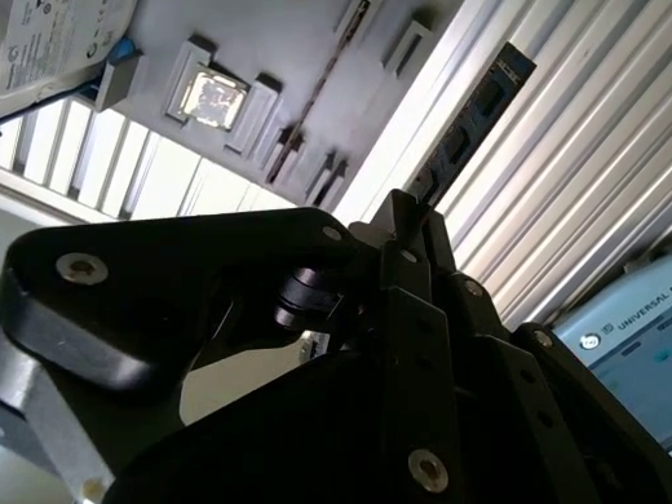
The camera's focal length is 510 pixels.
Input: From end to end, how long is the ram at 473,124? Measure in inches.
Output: approx. 1.9 inches
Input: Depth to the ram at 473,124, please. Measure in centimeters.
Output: approx. 13.9 centimeters
